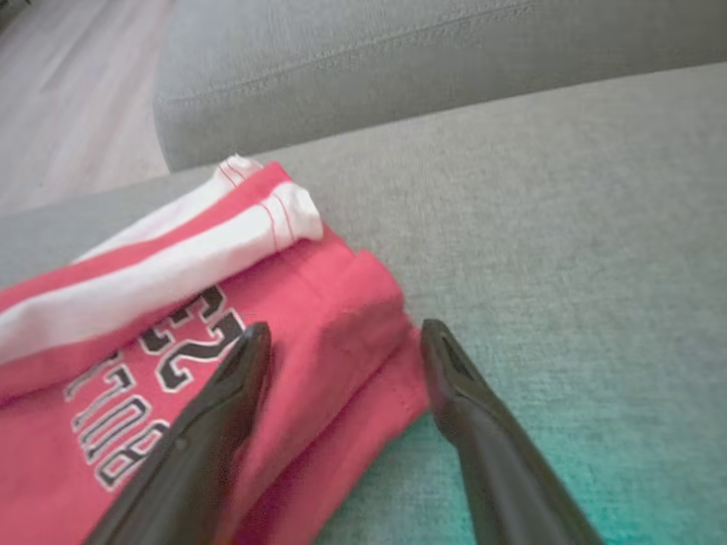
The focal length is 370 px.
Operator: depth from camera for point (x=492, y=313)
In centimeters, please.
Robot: The depth is 10.4 centimeters.
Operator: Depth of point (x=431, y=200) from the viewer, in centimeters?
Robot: The camera is 13.5 centimeters from point (x=431, y=200).
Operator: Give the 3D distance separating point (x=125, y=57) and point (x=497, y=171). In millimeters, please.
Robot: Straight line: 1475 millimeters.
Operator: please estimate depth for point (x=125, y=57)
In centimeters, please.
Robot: I'd estimate 118.1 centimeters.
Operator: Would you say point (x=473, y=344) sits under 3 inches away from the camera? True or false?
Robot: false
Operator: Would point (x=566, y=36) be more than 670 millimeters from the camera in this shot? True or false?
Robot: false
